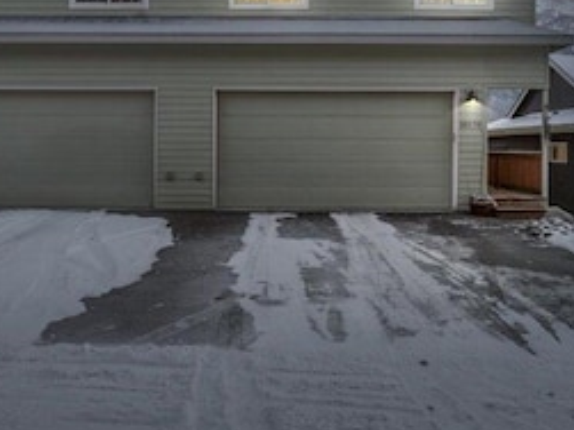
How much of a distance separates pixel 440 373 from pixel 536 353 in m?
1.00

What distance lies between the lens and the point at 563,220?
1408 centimetres

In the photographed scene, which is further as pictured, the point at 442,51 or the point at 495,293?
the point at 442,51

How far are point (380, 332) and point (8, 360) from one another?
2983 millimetres

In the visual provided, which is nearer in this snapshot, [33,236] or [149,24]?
[33,236]

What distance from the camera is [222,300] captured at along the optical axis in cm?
782

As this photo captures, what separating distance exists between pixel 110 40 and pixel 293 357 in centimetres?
928

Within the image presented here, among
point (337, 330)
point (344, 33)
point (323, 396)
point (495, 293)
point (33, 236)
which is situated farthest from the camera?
point (344, 33)

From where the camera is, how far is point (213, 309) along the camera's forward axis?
7483 millimetres

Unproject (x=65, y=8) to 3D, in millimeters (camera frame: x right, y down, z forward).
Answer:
(-4234, -3952, 14936)

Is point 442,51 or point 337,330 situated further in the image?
point 442,51

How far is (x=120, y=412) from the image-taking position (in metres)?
5.06

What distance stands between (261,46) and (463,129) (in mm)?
3885

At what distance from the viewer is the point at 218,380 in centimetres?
566

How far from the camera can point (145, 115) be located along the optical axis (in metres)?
14.4

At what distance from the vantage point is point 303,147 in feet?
47.7

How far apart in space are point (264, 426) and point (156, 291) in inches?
139

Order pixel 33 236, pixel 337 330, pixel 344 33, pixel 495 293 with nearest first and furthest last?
pixel 337 330 < pixel 495 293 < pixel 33 236 < pixel 344 33

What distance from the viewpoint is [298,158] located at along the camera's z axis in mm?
14568

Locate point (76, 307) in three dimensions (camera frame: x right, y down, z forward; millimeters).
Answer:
(-1960, 850, 7523)

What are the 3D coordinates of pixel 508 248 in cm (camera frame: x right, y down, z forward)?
(301, 43, 1114)

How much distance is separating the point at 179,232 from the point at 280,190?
3197 mm

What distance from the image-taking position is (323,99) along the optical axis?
1443 centimetres
